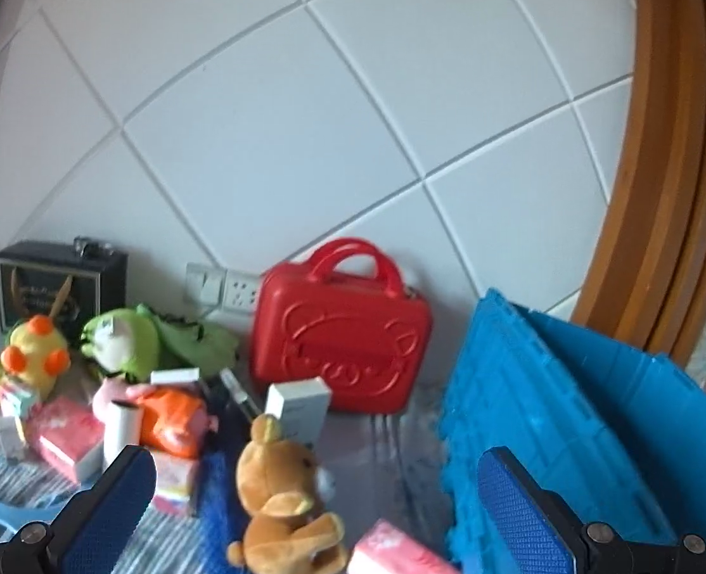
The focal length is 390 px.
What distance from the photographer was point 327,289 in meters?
0.595

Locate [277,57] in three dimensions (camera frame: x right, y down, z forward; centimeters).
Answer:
(-12.5, -42.3, 61.5)

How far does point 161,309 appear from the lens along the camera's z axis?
2.391ft

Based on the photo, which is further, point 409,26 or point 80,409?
point 409,26

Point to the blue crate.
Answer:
(609, 441)

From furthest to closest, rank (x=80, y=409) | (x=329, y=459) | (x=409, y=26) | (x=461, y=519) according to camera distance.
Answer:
(x=409, y=26)
(x=329, y=459)
(x=80, y=409)
(x=461, y=519)

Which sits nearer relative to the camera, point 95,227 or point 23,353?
point 23,353

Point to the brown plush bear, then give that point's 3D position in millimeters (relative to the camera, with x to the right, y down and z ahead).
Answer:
[284, 503], at (-63, 205, 326)

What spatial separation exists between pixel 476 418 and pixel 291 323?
1.012 ft

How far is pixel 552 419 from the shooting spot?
0.877 ft

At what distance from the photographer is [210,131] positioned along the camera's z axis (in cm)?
64.1

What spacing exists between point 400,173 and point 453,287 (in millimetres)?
258

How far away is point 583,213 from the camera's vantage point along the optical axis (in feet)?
2.574

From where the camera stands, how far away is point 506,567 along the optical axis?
8.97 inches

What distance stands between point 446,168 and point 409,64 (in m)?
0.214

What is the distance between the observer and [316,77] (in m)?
0.638

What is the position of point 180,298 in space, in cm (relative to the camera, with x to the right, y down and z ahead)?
(-34.3, 1.8, 72.8)

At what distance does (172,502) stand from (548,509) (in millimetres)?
425

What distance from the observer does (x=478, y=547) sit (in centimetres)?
28.2
